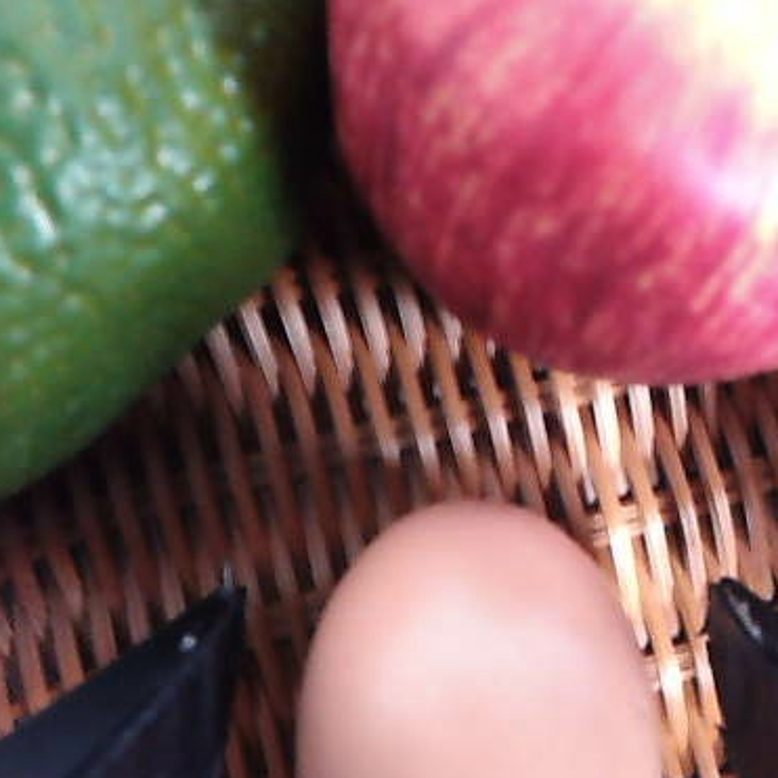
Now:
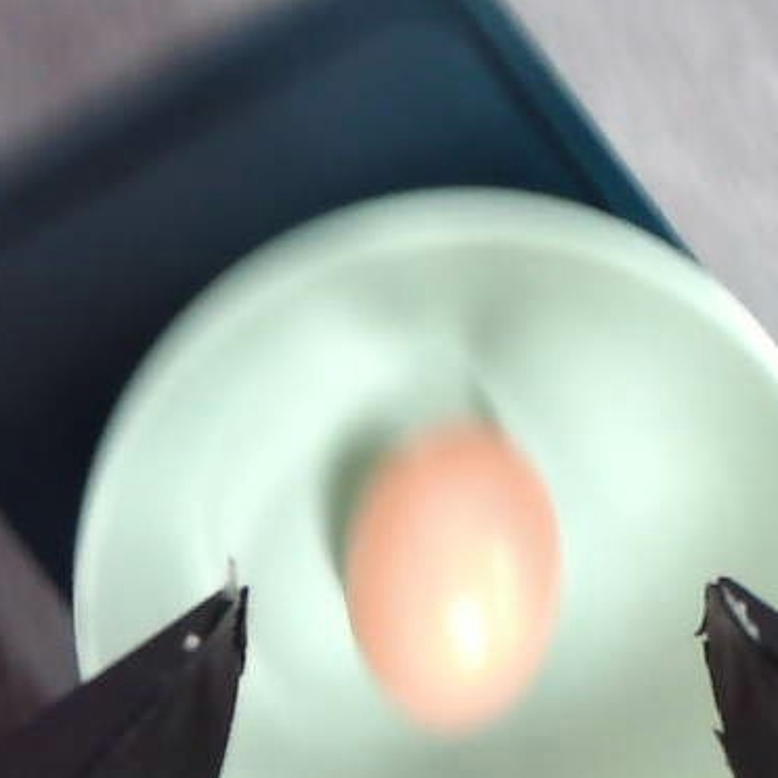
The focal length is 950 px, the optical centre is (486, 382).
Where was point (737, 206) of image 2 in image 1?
out of view
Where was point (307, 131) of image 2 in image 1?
out of view
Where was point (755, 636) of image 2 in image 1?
on the gripper
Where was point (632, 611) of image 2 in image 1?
out of view
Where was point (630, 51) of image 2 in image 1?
out of view
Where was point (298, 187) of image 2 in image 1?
out of view
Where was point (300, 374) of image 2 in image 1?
out of view
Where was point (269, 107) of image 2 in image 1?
out of view
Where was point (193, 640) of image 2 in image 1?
on the gripper
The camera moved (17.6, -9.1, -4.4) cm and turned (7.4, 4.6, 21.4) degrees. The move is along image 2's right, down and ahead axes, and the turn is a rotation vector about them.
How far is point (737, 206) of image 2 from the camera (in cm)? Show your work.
Match in image 1: out of view, so can't triangulate
Depth by eye ≈ 25.0 cm
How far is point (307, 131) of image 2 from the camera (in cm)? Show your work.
Match in image 1: out of view, so can't triangulate
Depth by eye ≈ 23.2 cm
